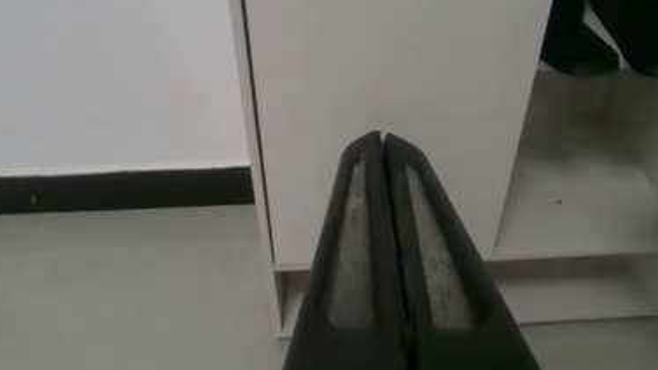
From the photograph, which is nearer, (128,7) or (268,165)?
(268,165)

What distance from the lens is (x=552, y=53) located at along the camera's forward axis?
20.98 inches

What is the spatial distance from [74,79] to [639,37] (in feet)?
2.15

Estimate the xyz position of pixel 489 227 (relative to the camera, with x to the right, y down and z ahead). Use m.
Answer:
(0.161, 0.042, 0.579)

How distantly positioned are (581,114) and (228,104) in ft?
1.61

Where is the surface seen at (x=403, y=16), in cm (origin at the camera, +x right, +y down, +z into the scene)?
(5.5, -12.5, 42.6)

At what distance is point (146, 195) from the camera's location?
85.0 cm

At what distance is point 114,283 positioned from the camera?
0.77m

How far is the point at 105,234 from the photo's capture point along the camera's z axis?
0.83 m

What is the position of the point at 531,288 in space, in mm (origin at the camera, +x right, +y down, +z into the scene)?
(252, 129, 718)

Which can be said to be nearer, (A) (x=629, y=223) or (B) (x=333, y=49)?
(B) (x=333, y=49)

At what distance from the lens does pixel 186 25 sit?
2.294 feet

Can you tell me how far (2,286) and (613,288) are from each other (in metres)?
0.80

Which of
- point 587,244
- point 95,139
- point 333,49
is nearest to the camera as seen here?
point 333,49

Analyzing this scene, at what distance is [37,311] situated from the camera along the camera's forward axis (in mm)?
740

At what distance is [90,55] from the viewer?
28.21 inches

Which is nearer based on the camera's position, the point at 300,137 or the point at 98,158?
the point at 300,137

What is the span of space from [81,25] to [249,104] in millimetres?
358

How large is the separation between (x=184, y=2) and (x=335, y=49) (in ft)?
1.05

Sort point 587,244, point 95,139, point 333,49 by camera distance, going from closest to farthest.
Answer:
point 333,49
point 587,244
point 95,139

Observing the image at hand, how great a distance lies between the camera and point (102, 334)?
0.71 metres

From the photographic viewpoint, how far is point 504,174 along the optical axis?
0.53 meters

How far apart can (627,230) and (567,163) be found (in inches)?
4.71
